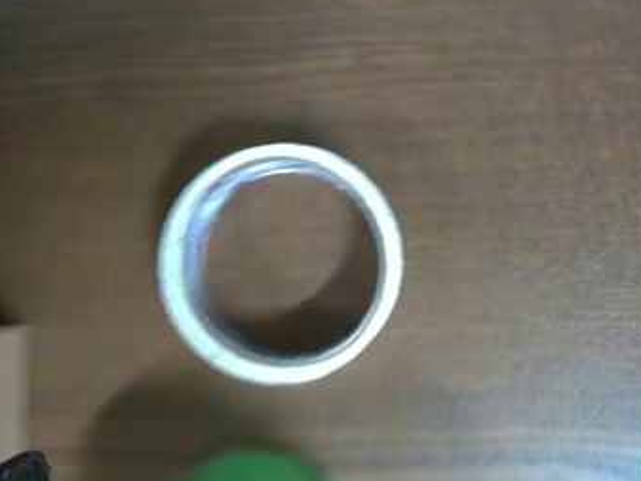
If I'm looking through this camera, how far away is pixel column 470, row 453? Answer in centimetres. Reply in plain English. The estimated depth of pixel column 470, row 453 from the camera is 25.2 cm.
Pixel column 326, row 210 to pixel column 366, row 78, how far? Answer in centimetres. Reply in plain English. Taking depth into account, pixel column 326, row 210 and pixel column 366, row 78 are 5.8 cm apart.
what is distance between pixel column 162, row 154 and pixel column 423, row 4
Answer in centimetres. Reply in plain English. Measured in 3D, the distance from pixel column 162, row 154 to pixel column 423, row 4 is 12.9 cm.
Tell me the distance from the camera to pixel column 366, row 78. Answer in centimetres. Reply in plain English. The range from the camera to pixel column 366, row 78 is 26.4 cm.
Can you estimate how far pixel column 421, row 19 is from pixel column 470, row 453? Answer in centimetres. Reply in plain English. distance from pixel column 470, row 453 to pixel column 421, row 19 is roughly 18.4 cm
Could you estimate how far pixel column 282, row 449 is from the camera? Answer in centimetres. Reply in plain English. The depth of pixel column 282, row 449 is 25.9 cm.
